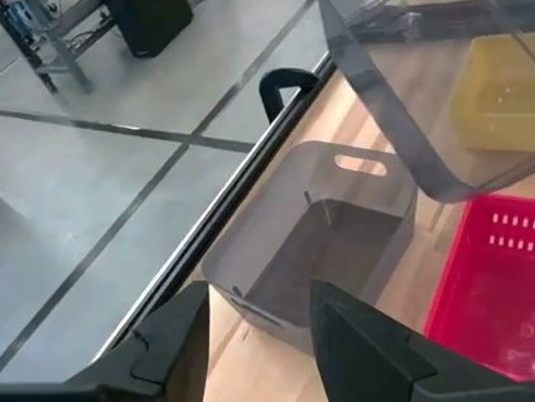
How far do I need to slide sideways to line up with the red basket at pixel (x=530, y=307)?
a: 23.5 cm to the left
b: 23.5 cm to the right
Answer:
b
Figure out if the end effector must move up or down in its own image frame to point at the red basket.
a: down
b: up
Answer:
a
Would moving the gripper 12 cm in its pointing direction leave it still before the red basket?
a: No
b: Yes
Answer:
b
